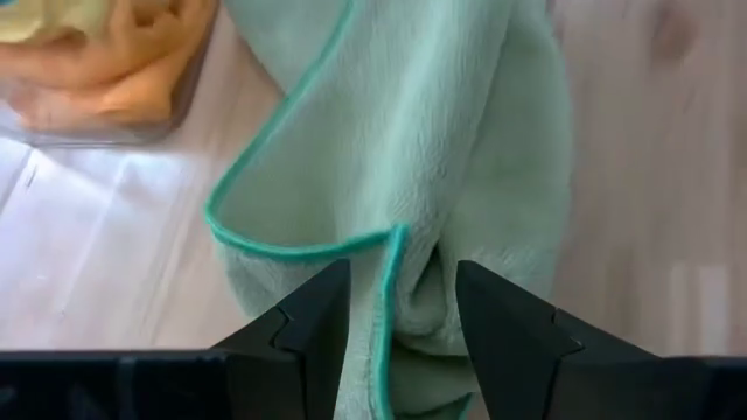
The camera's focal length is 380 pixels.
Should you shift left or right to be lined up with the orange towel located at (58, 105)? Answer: Left
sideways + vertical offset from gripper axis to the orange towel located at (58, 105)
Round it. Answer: Left 22 cm, up 4 cm
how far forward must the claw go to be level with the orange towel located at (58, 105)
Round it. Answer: 16 cm
